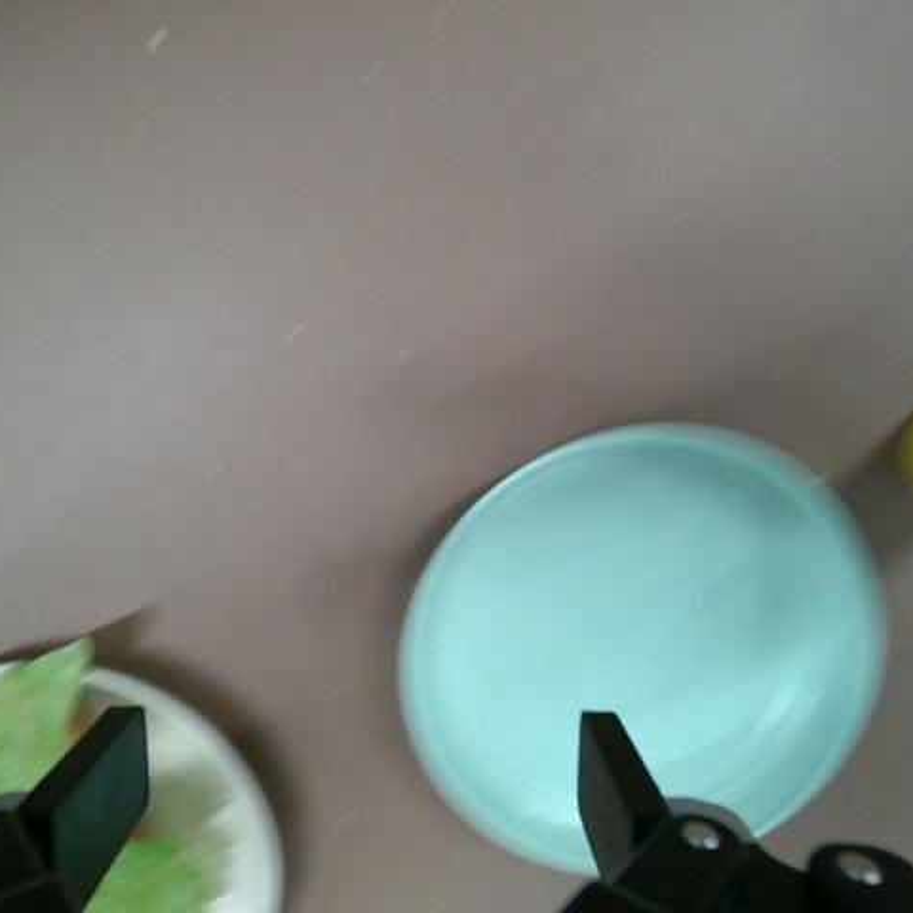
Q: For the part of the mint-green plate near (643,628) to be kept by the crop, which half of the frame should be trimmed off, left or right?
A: left
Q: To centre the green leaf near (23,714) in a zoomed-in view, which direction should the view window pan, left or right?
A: left
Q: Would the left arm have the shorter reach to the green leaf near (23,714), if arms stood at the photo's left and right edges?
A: yes
